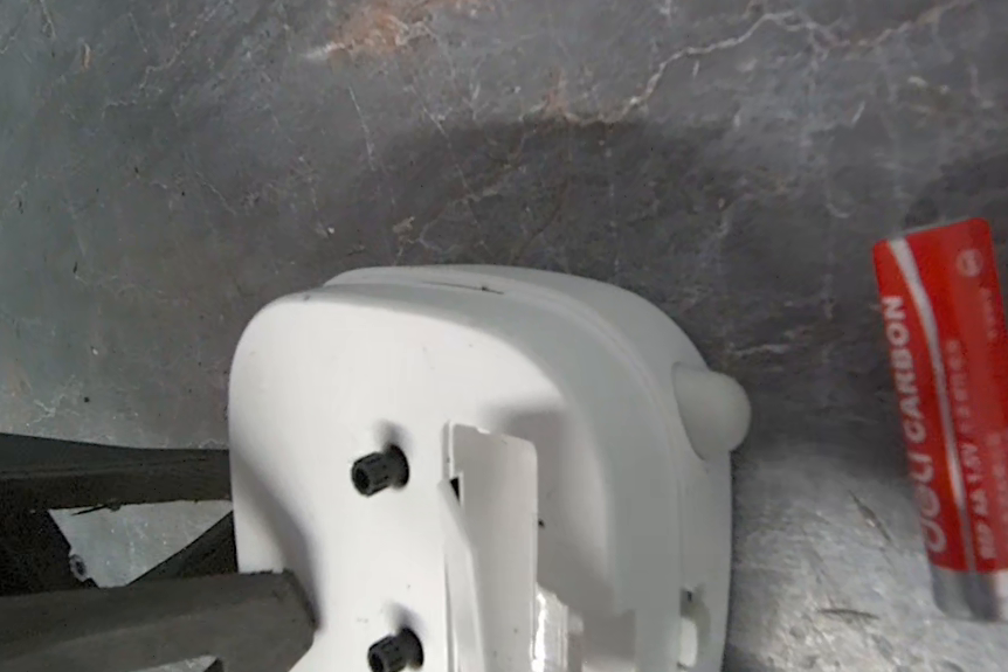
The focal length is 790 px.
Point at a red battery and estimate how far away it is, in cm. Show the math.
Position in the image: (936, 276)
Endpoints: (926, 229), (997, 621)
Apparent size = √((997 - 926)² + (621 - 229)²) = 398 px
Physical size ≈ 4.7 cm
Depth = focal length × physical size / apparent size = 790 × 4.7 / 398 = 9.3 cm
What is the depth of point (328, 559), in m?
0.14
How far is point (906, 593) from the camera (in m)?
0.12
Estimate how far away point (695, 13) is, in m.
0.12
